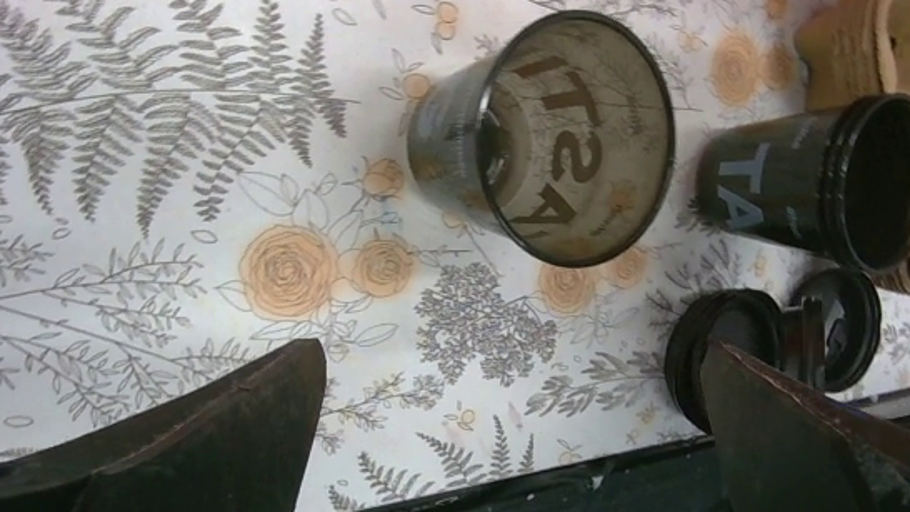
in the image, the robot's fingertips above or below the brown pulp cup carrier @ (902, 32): Below.
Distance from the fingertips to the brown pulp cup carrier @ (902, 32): 41.3 cm.
